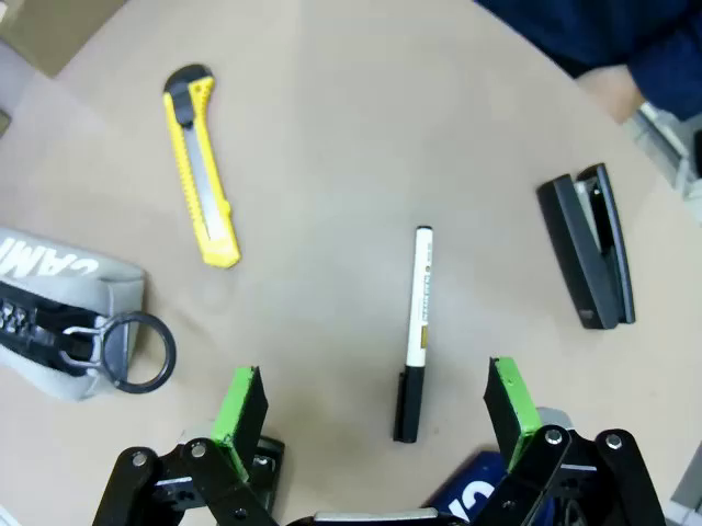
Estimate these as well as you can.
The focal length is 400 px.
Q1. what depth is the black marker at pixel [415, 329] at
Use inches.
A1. It's about 9.6 in away.

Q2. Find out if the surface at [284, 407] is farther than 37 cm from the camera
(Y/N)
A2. N

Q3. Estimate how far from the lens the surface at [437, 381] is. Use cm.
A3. It's 24.9 cm away.

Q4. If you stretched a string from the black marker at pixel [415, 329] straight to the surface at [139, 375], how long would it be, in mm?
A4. It comes to 179 mm.

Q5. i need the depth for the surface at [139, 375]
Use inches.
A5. Close to 8.9 in.

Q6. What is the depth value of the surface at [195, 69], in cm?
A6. That's 24.1 cm.

